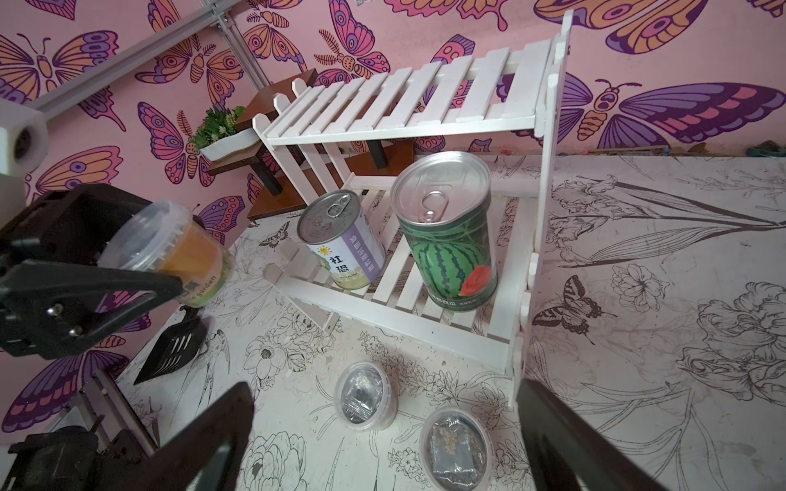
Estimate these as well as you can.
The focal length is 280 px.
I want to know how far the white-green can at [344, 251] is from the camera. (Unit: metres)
~0.282m

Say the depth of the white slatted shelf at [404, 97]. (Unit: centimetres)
~25.0cm

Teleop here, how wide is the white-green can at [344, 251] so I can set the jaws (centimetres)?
~6.4cm

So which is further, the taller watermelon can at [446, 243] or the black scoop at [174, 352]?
the black scoop

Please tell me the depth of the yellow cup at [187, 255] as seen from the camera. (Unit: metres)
~0.207m

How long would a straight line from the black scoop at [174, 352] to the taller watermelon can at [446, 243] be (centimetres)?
~62.2cm

